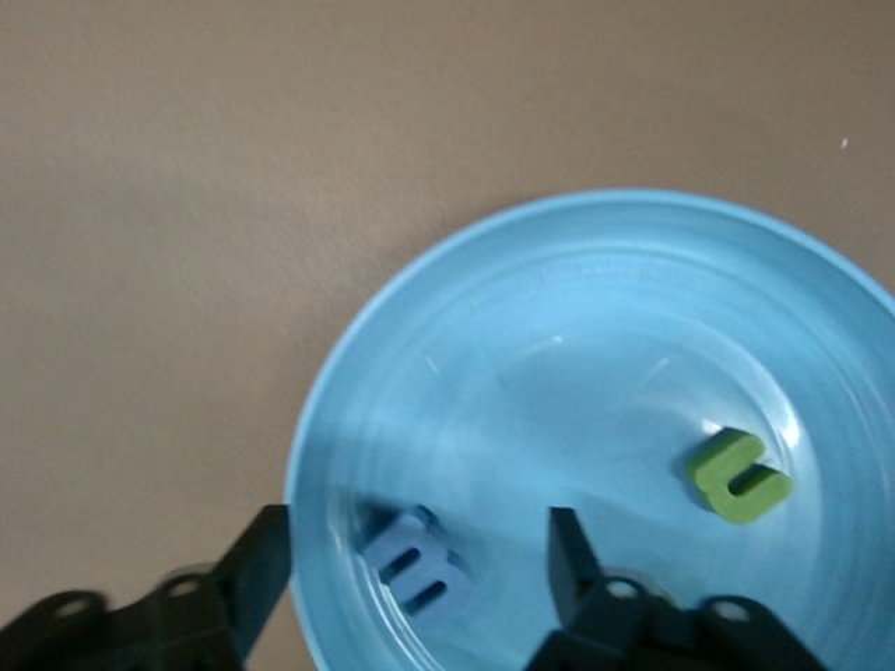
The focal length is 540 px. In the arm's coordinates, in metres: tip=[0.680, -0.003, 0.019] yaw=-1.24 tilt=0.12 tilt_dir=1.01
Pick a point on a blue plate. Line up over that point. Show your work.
Blue plate: at (551, 362)
Going straight down, the gripper lands at: (422, 533)
Error right in the image ≈ 0.042 m
Error up in the image ≈ 0.055 m
Image right, in the arm's axes = (cos(yaw), sin(yaw)) = (cos(-1.24), sin(-1.24)) = (0.325, -0.946)
Image up, in the arm's axes = (-sin(yaw), cos(yaw)) = (0.946, 0.325)
Move = error right · image right + error up · image up = 0.042 · (0.325, -0.946) + 0.055 · (0.946, 0.325) = (0.066, -0.022) m
Target = tip + move = (0.680, -0.003) + (0.066, -0.022) = (0.746, -0.025) m
Distance to move = √(0.066² + (-0.022)²) = 0.070 m
Lined up before the move (within 0.02 m)? 0.070 ≥ 0.02, so no
